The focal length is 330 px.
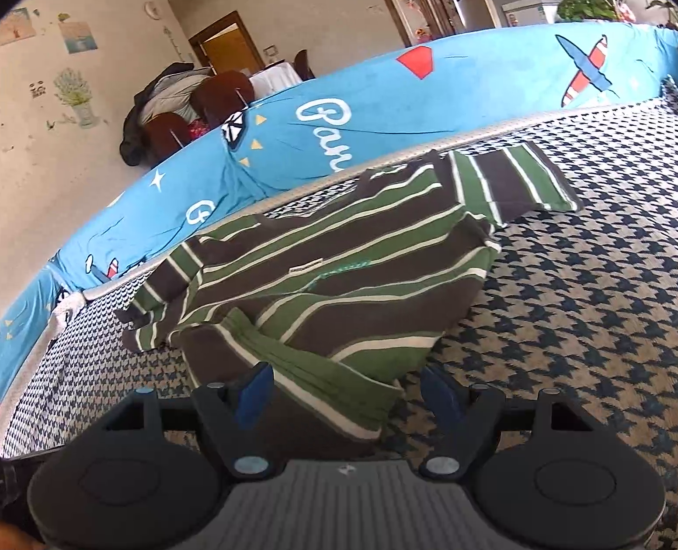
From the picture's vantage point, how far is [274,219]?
439 millimetres

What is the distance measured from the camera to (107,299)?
0.604m

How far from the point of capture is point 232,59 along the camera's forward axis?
3466 mm

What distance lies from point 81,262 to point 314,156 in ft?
2.285

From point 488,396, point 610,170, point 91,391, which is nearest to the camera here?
point 488,396

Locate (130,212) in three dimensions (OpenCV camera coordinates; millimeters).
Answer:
(-462, -145, 606)

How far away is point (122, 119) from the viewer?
155.9 cm

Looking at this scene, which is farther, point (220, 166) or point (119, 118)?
point (119, 118)

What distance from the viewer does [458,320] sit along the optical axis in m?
0.191

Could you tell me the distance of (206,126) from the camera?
63.68 inches

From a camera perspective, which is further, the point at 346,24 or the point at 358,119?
the point at 346,24

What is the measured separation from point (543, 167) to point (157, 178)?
2.166 ft

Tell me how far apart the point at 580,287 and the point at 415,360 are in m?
0.131

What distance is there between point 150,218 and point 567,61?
33.57 inches

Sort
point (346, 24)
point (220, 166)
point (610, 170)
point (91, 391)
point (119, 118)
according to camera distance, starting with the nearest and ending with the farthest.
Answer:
point (610, 170), point (91, 391), point (220, 166), point (119, 118), point (346, 24)

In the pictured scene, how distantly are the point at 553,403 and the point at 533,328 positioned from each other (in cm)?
12.3

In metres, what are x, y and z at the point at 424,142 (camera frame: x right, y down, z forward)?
(0.131, -0.208, 0.466)

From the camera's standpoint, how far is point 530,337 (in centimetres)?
17.3

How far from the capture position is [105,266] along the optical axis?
0.677 metres

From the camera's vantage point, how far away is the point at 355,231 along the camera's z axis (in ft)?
1.133

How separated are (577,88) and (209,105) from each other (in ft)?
5.556

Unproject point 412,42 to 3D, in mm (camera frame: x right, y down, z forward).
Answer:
(905, -2990, 3318)

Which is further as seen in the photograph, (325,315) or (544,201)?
(544,201)
